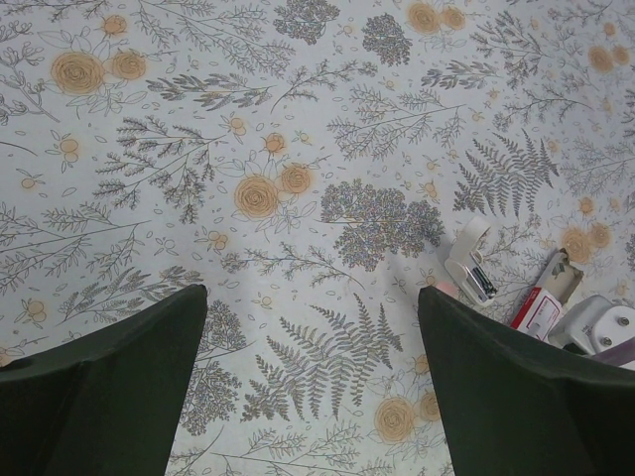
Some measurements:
Q: Estimate depth: the point at [234, 227].
A: 13.3 in
Q: What is the distance between the camera and the point at [259, 246]?
A: 13.4 in
Q: Check: the point at [571, 294] nearer than 20 in to camera? Reply YES or NO.
A: YES
Q: Please report the distance between the lens and the point at [605, 177].
A: 18.6 in
Q: What's the distance to the point at [241, 310] from the camera position?
A: 12.9 in
Q: I want to know how far the point at [263, 331] is from the camera.
A: 13.0 in
Q: Estimate the real-world distance between the point at [259, 246] and the point at [241, 310].
A: 2.3 in
